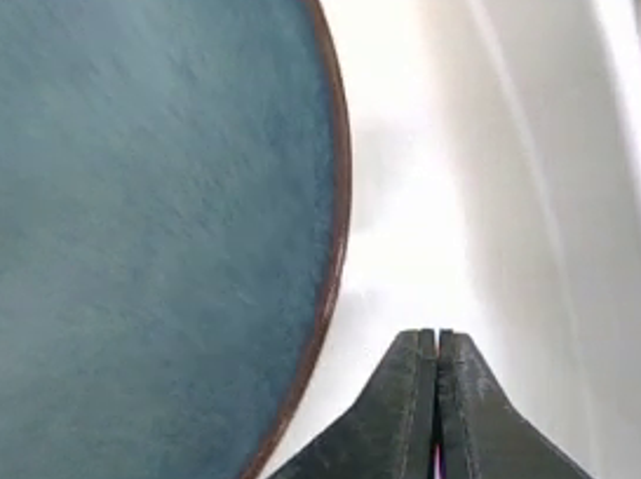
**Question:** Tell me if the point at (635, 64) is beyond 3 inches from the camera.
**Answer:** Yes

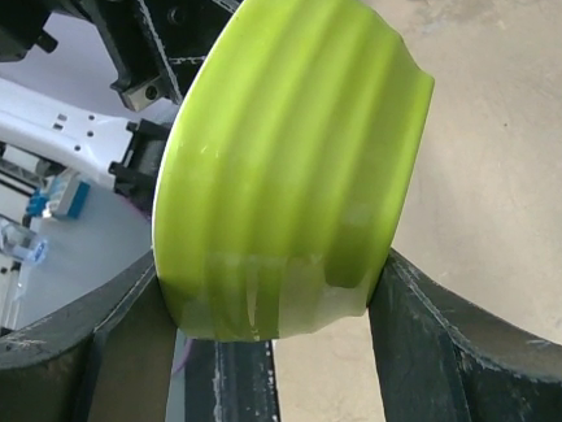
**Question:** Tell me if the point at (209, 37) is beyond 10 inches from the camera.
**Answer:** No

